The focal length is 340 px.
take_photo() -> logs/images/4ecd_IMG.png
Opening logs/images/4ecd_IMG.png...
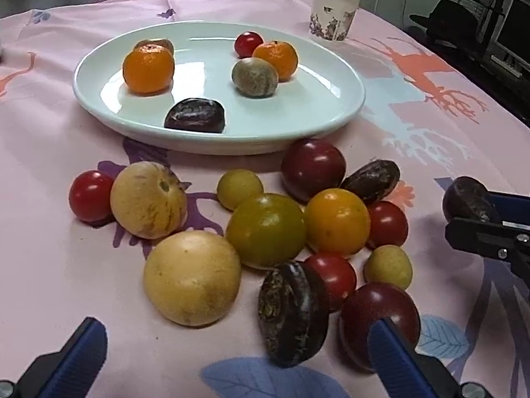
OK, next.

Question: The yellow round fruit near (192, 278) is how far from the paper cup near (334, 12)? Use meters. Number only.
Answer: 0.408

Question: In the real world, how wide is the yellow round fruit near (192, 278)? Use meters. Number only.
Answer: 0.044

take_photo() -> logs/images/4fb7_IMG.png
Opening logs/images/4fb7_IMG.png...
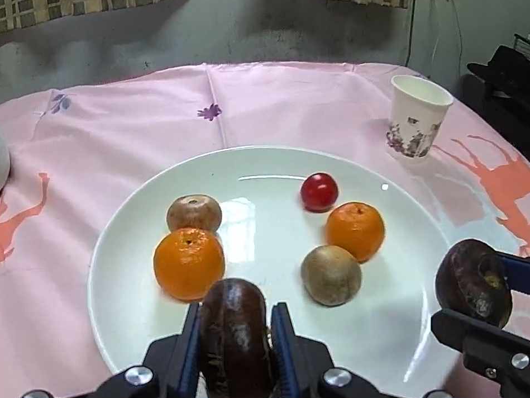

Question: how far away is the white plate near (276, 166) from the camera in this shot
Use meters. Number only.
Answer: 0.303

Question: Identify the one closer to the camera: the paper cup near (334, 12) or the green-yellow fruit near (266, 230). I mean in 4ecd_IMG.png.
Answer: green-yellow fruit

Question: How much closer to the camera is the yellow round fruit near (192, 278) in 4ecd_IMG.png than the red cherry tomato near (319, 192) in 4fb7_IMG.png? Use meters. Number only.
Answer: 0.130

